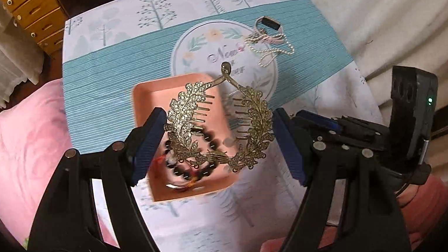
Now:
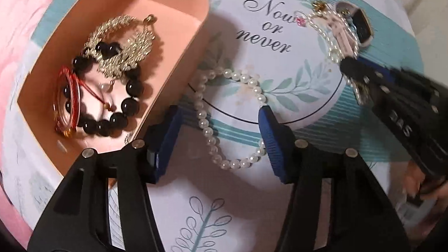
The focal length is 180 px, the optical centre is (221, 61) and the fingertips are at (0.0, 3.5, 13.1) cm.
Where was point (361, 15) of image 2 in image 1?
[267, 18]
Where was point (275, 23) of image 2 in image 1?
[229, 60]
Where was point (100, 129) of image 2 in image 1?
[207, 172]
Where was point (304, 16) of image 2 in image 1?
[242, 45]
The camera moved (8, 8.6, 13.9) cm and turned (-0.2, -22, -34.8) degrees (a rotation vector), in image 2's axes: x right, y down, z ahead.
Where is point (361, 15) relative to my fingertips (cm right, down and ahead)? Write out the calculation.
Same point in image 1: (267, 18)
Lens distortion: too large to triangulate
Depth ≈ 17.3 cm
Right of the camera ≈ 18.1 cm
Down from the camera ≈ -6.0 cm
Offset = (right, down, depth) - fingertips = (18.1, -6.0, 17.3) - (0.0, 3.5, 13.1) = (18.1, -9.5, 4.2) cm
Between the fingers? no
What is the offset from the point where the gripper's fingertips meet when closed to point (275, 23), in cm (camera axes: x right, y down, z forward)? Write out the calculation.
Same point in image 1: (229, 60)
Lens distortion: small
Corrected for the turn = (229, 60) rotated by (0.2, 22, 34.8) degrees = (298, 86)
Shift in y = 86 - 23 = 63 px
Pixels from centre = 86 - 61 = 25 px
Depth = (focal length * move down - pixels from centre * move ahead) / shift = (180 * 8.6 - 25 * 13.9) / 63 = (1548 - 347.5) / 63 = 1200.5 / 63 = 19.1 cm
Right of the camera ≈ 6.0 cm
Down from the camera ≈ -4.2 cm
Offset = (right, down, depth) - fingertips = (6.0, -4.2, 19.1) - (0.0, 3.5, 13.1) = (6.0, -7.7, 6.0) cm
Between the fingers? no
